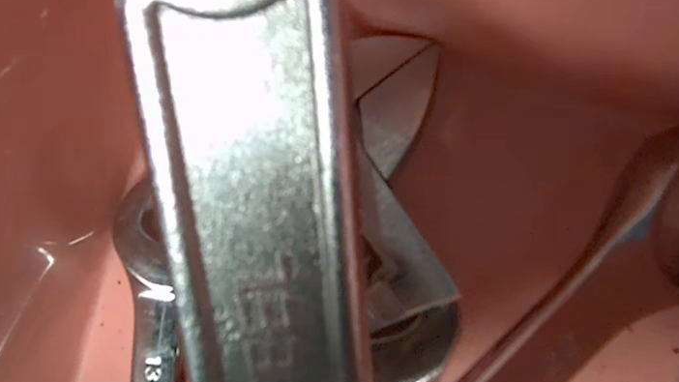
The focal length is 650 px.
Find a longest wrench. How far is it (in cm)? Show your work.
Pixel: (257, 195)
Endpoints: (166, 254), (357, 236)
Apparent size = sqrt((357 - 166)^2 + (254 - 236)^2) = 192 px
Physical size ≈ 2.4 cm
Distance = focal length * physical size / apparent size = 650 * 2.4 / 192 = 8.1 cm
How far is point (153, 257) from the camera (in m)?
0.158
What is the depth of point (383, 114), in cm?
14.7
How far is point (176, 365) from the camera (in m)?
0.160
